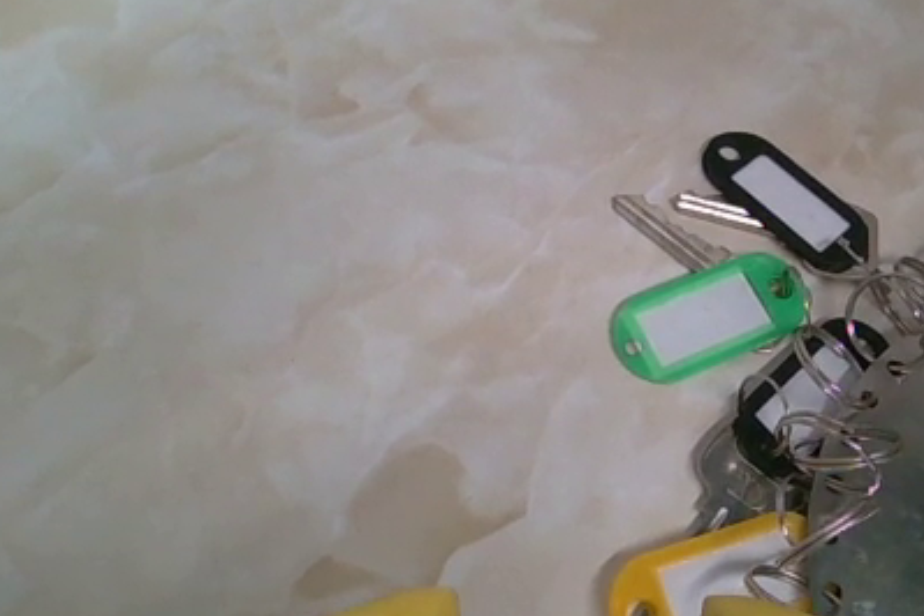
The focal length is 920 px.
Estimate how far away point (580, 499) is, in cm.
18.9
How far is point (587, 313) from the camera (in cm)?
21.0
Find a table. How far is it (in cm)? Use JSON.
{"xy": [198, 89], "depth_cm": 22.4}
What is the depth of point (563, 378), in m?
0.201
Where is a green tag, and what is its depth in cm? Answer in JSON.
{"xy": [712, 313], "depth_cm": 21.2}
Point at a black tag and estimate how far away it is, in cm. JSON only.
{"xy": [788, 193], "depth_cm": 23.3}
